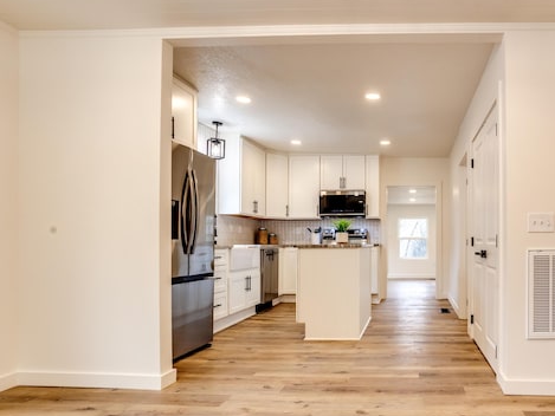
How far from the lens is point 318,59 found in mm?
3758

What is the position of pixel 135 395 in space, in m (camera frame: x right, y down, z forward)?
(-0.90, 1.19, 3.02)

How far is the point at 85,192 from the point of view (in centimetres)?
330

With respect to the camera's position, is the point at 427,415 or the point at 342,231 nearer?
the point at 427,415

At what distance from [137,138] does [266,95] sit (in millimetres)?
1796

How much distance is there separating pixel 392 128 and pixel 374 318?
246 cm

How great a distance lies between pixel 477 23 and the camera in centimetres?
297

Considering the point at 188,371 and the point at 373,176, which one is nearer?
the point at 188,371

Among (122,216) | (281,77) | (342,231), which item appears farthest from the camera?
(342,231)

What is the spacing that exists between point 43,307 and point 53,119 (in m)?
1.29

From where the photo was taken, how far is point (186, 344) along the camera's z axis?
394 centimetres

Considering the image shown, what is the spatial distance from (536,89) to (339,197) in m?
4.73

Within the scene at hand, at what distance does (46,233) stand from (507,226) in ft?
10.1

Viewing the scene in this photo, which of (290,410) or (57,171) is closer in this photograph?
(290,410)

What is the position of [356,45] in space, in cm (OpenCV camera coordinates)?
(59, -119, 342)

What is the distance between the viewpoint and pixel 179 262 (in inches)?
149

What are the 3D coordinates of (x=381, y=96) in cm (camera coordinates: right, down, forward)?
(105, -112, 464)

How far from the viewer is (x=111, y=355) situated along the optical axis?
3.21 metres

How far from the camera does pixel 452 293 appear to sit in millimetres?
7109

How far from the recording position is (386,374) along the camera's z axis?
338cm

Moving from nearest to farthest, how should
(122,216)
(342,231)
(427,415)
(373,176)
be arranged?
(427,415), (122,216), (342,231), (373,176)

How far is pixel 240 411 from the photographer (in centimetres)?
267

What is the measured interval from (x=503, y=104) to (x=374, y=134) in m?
3.24
